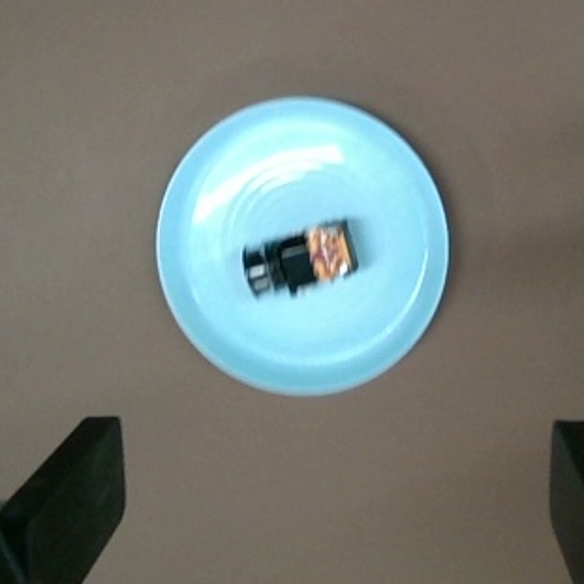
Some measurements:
Can I get the width of the blue plate?
A: 18.6 centimeters
B: 5.4 centimeters
C: 10.1 centimeters
D: 2.9 centimeters
Answer:
A
